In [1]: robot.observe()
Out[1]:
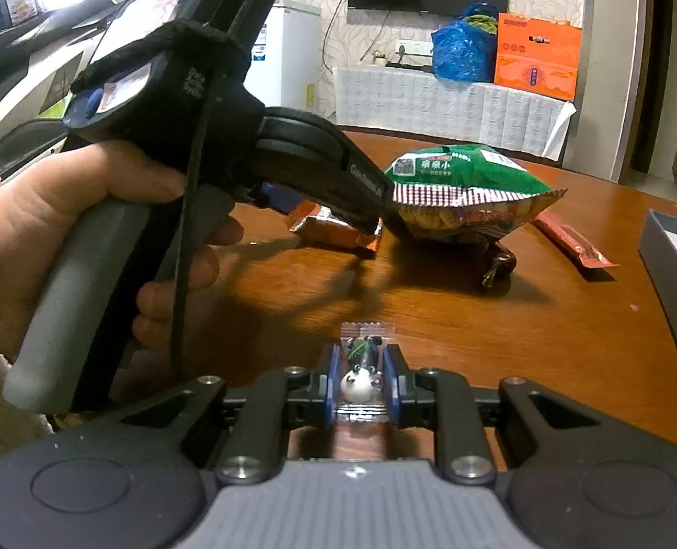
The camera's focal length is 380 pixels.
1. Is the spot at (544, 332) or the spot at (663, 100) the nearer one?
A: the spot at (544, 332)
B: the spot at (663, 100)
A
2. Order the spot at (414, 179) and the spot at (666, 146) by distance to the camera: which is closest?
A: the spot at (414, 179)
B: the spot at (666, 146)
A
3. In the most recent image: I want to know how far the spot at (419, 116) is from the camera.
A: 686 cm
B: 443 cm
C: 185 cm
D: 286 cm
C
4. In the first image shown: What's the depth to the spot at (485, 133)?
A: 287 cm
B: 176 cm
B
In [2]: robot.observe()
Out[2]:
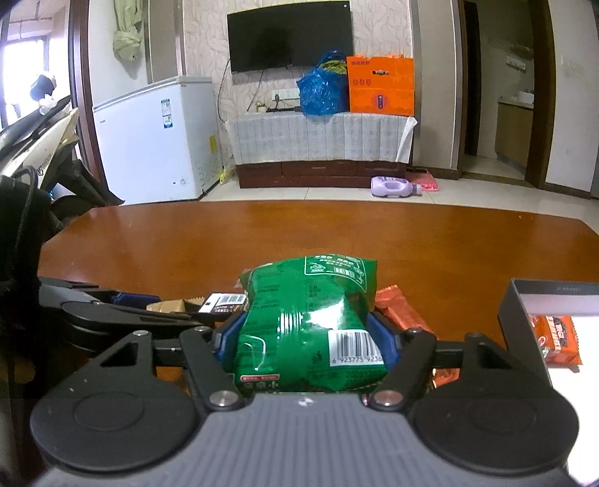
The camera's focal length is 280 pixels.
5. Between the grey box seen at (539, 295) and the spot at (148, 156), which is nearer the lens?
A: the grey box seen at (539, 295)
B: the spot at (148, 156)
A
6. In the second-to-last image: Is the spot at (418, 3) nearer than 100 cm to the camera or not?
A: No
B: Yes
A
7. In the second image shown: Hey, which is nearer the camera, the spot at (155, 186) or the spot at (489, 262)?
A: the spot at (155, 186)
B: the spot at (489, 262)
B
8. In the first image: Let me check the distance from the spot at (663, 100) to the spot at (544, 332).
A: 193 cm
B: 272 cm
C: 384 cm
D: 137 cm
C
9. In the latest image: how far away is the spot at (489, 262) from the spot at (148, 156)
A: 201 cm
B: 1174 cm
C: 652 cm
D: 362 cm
A
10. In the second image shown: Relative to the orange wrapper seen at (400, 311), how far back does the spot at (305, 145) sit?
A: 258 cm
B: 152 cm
B
